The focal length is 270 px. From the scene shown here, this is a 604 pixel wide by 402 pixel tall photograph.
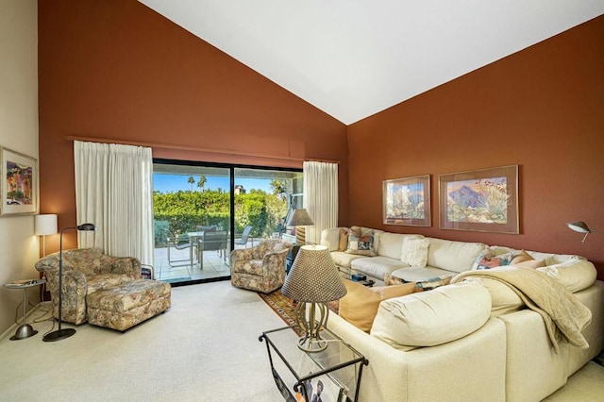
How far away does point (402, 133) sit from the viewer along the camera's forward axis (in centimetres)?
487

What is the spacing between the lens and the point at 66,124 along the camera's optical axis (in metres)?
3.97

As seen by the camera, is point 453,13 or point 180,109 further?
point 180,109

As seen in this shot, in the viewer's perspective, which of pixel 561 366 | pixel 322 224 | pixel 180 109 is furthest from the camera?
pixel 322 224

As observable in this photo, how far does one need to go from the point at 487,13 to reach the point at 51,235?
20.1ft

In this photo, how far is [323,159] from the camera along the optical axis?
597 centimetres

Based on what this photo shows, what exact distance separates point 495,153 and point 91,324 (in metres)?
5.39

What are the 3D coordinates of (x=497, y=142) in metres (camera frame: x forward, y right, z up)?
(3.51, 2.52, 0.76)

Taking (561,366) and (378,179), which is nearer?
(561,366)

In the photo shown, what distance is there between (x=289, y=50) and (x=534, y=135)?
354 centimetres

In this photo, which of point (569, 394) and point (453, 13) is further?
point (453, 13)

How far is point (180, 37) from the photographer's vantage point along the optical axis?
4.67 metres

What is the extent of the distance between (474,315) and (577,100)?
2.92m

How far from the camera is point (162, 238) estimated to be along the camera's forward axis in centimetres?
471

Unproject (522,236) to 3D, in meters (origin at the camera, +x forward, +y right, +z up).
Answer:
(3.31, 2.67, -0.43)

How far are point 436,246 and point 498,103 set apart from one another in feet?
6.70

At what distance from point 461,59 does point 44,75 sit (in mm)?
5745

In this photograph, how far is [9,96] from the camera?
3.15 m

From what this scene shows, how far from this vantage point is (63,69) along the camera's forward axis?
396cm

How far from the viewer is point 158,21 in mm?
4523

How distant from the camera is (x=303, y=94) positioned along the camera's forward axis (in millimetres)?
5578

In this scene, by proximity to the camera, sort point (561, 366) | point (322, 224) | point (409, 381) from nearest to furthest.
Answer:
point (409, 381) < point (561, 366) < point (322, 224)

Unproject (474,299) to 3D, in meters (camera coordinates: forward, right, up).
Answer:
(1.50, 0.95, -0.54)
